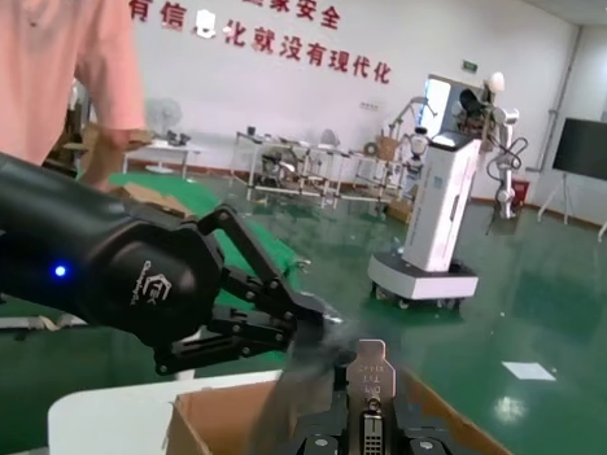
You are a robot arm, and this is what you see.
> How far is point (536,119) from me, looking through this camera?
The z-distance from the camera to point (536,119) is 7.78m.
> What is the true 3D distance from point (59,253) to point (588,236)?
Between point (59,253) and point (588,236), the distance is 7.73m.
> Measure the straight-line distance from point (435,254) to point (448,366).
Point (435,254) and point (448,366) sit about 0.89m from each other.
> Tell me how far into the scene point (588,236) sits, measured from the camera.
Relative to the camera, point (588,236) sits at a depth of 6.83m.
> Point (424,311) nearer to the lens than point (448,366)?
No
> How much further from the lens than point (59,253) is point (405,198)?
The additional distance from the camera to point (405,198), beyond point (59,253), is 6.08m.
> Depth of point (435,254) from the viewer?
Point (435,254) sits 3.34m from the camera.
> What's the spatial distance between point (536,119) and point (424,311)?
The actual distance between point (536,119) and point (424,311) is close to 5.74m.
